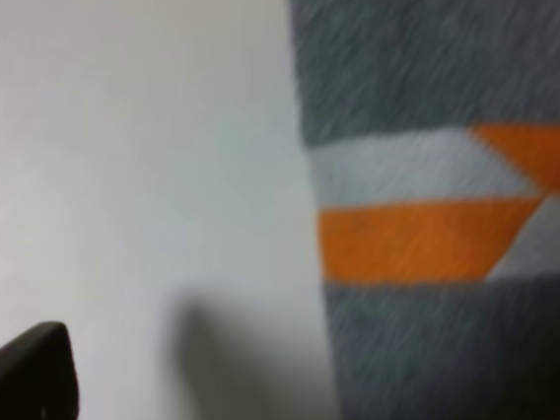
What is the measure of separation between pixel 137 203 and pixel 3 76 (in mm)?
52

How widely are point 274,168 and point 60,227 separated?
0.206 feet

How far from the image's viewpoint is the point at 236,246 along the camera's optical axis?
172mm

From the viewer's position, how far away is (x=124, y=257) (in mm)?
172

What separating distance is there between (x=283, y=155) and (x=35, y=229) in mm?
73

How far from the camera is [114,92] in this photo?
0.17m

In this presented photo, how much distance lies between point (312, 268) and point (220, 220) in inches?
1.17

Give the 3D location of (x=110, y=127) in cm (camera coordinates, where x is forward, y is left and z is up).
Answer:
(17.3, 4.8, 2.4)

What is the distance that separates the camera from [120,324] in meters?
0.17

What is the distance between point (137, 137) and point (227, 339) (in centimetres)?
6.3

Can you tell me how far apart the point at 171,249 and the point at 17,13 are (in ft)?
0.26

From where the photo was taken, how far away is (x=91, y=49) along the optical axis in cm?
17.3

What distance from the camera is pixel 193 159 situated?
17.3cm

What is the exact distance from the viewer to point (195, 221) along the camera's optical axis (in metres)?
0.17

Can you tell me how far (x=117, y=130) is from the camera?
0.568 ft

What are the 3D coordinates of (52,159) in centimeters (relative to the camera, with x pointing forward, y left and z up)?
(17.3, 6.4, 1.4)

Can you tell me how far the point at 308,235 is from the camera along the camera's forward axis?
0.17 metres

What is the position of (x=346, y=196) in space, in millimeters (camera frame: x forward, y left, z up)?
(160, -18, 4)
